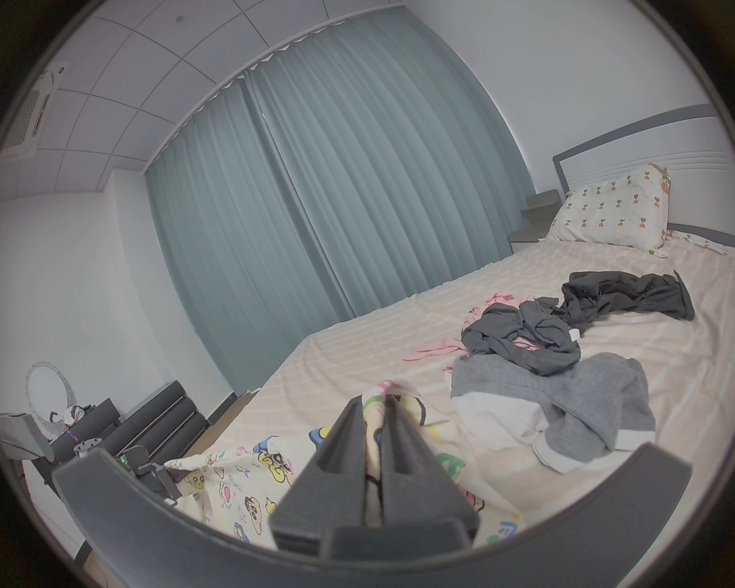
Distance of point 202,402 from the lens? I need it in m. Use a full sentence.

Looking through the camera, point 202,402 is about 1.43 m away.

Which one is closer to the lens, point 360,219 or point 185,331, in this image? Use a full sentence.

Of point 360,219 and point 185,331, the camera is closer to point 360,219.

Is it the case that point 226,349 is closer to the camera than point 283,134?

no

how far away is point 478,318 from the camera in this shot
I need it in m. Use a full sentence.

Along the camera's viewing axis, point 478,318 is 0.49 m out.

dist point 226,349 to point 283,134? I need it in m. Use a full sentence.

The distance of point 226,349 from point 283,134 is about 1.98 m.

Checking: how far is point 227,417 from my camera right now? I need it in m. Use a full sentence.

In camera coordinates, point 227,417 has a depth of 1.49 m.

